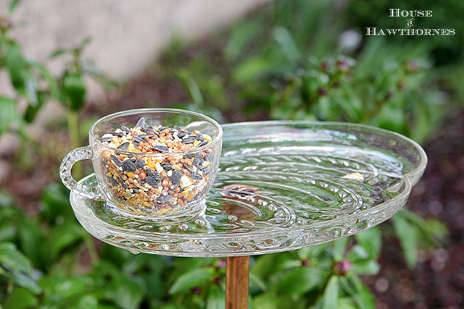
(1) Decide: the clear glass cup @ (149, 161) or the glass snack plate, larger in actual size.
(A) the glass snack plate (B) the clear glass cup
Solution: (A) the glass snack plate
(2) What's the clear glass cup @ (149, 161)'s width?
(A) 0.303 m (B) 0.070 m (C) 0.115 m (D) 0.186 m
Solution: (B) 0.070 m
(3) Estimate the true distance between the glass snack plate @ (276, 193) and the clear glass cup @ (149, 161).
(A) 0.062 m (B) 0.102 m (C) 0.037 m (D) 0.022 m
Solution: (B) 0.102 m
